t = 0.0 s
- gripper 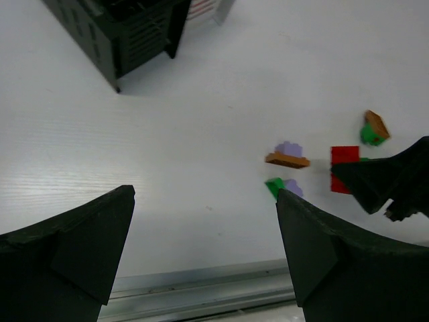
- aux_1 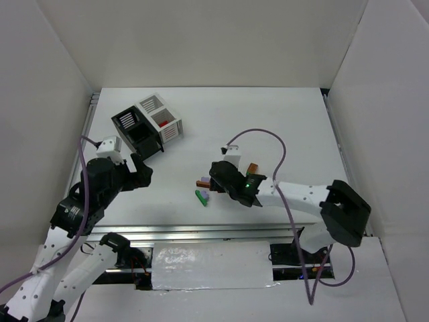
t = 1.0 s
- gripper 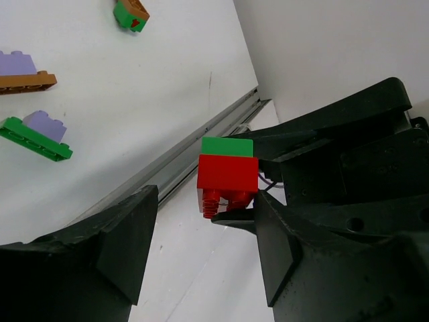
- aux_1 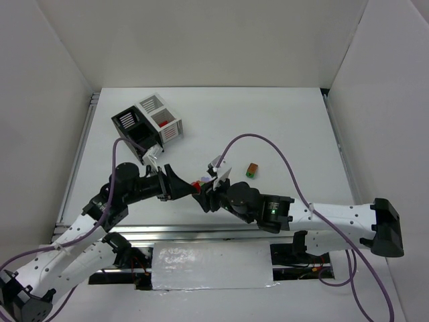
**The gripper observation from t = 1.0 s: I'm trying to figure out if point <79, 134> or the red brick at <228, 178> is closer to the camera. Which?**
the red brick at <228, 178>

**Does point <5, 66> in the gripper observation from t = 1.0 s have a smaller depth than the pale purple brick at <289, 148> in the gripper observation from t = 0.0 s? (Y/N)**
Y

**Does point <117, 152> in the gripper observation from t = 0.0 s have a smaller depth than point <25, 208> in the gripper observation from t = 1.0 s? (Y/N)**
N

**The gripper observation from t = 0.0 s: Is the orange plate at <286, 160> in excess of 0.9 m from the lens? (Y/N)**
N

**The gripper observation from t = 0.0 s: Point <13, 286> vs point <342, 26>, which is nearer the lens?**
point <13, 286>

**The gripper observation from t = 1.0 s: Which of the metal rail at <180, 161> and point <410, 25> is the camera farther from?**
point <410, 25>

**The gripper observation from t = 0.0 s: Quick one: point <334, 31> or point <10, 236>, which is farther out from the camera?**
point <334, 31>

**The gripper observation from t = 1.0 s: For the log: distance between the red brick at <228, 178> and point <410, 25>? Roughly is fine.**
0.66 m

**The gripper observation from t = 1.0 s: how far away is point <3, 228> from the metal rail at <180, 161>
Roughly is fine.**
0.27 m

